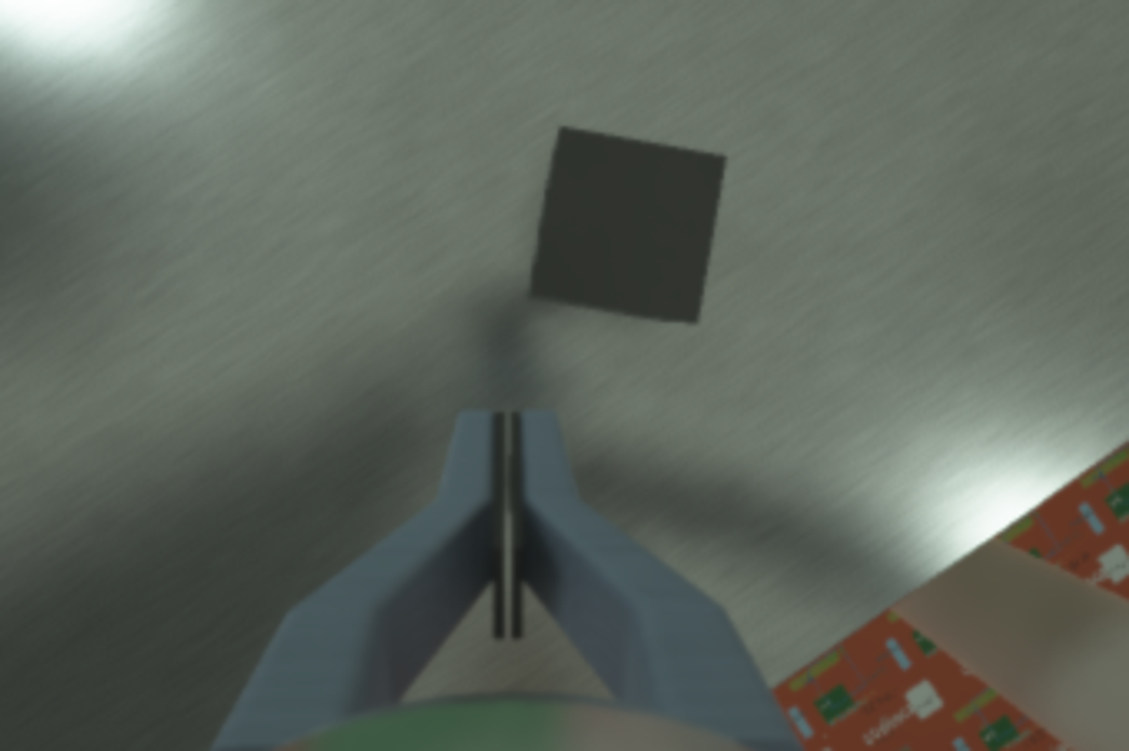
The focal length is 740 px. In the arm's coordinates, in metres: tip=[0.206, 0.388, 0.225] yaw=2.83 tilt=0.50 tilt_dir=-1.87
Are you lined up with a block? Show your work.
Block: pixel (625, 227)
Going straight down, the gripper lands at: (509, 376)
Gap right in the picture ~ 0.035 m
Gap up in the picture ~ 0.050 m
Picture right, in the arm's axes = (cos(yaw), sin(yaw)) = (cos(2.83), sin(2.83)) = (-0.952, 0.307)
Picture up, in the arm's axes = (-sin(yaw), cos(yaw)) = (-0.307, -0.952)
Move = gap right * picture right + gap up * picture up = 0.035 * (-0.952, 0.307) + 0.050 * (-0.307, -0.952) = (-0.049, -0.037) m
Goal = tip + move = (0.206, 0.388) + (-0.049, -0.037) = (0.157, 0.351) m
Distance to move = sqrt((-0.049)**2 + (-0.037)**2) = 0.061 m
Lined up (within 0.02 m)? 0.061 >= 0.02, so no
